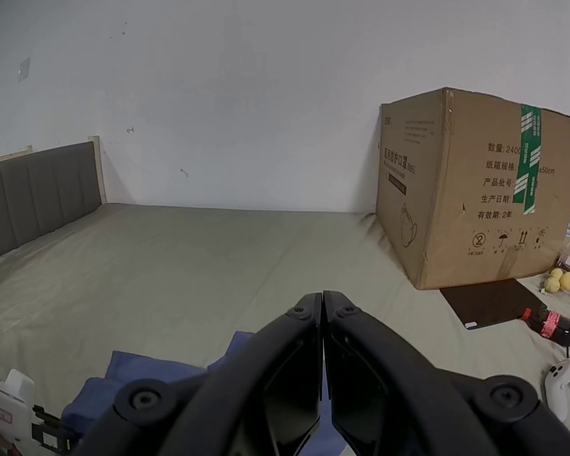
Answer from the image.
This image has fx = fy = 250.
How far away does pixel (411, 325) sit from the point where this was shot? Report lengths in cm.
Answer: about 47.7 cm
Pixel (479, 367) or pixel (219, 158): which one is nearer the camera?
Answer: pixel (479, 367)
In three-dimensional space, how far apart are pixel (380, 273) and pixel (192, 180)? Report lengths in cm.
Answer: about 96.0 cm
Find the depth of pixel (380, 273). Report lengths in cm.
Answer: about 66.8 cm
